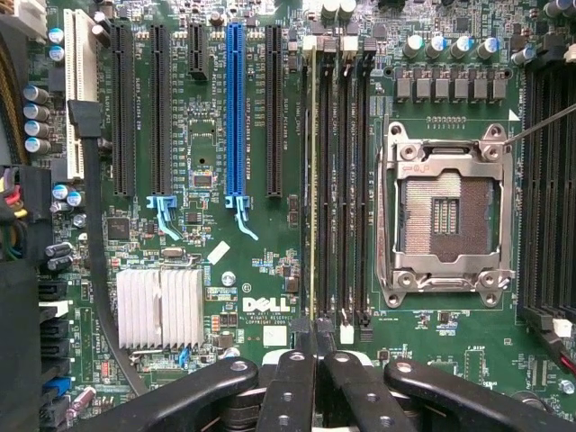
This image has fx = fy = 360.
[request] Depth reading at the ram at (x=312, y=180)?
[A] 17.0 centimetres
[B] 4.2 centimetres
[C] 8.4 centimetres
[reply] A
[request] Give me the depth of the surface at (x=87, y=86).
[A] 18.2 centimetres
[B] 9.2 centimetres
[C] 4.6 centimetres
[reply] A
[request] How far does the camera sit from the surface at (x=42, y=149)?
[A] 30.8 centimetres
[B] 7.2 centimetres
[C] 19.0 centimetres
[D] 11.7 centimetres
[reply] C
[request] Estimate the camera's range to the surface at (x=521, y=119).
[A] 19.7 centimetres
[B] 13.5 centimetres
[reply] A
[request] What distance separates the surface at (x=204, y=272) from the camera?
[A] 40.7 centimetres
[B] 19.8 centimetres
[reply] B
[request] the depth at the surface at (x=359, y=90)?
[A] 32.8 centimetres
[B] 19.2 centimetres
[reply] B
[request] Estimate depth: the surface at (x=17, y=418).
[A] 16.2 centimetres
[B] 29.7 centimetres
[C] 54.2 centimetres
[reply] A
